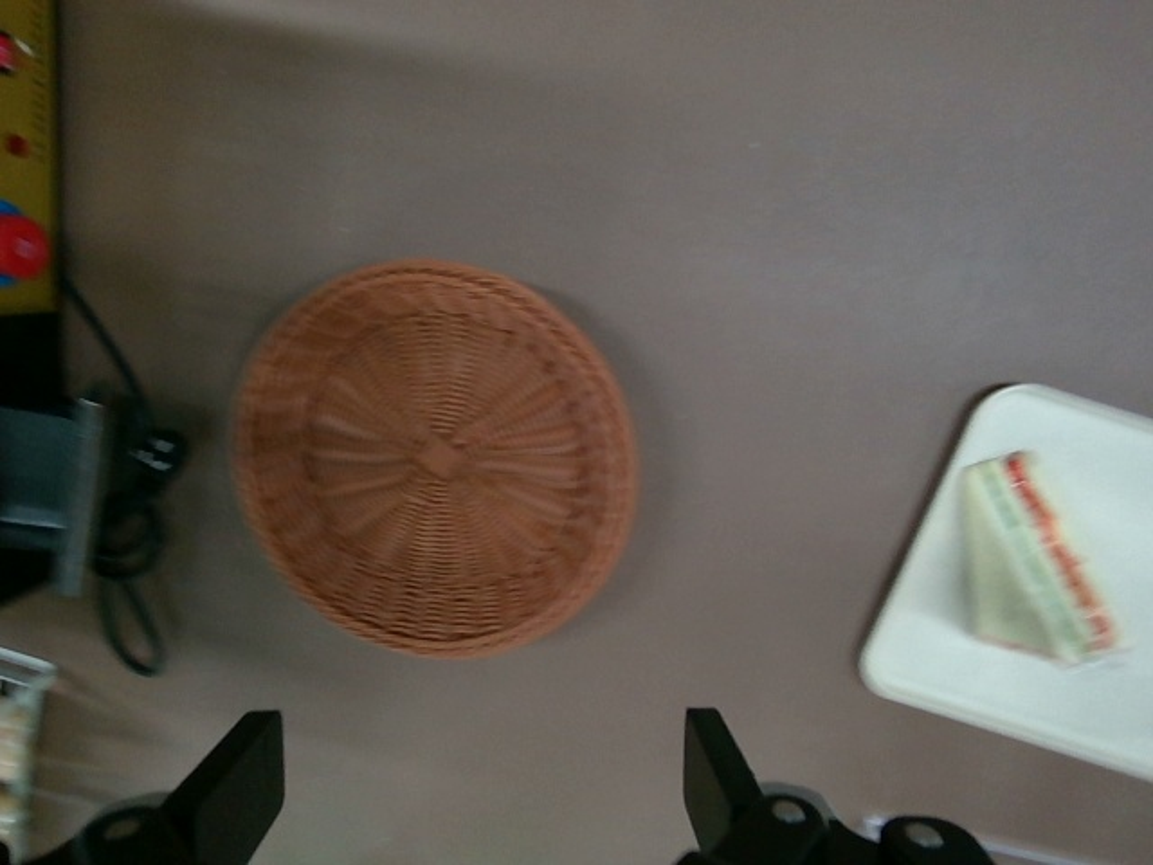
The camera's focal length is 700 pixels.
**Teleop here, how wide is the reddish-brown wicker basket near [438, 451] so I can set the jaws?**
289 millimeters

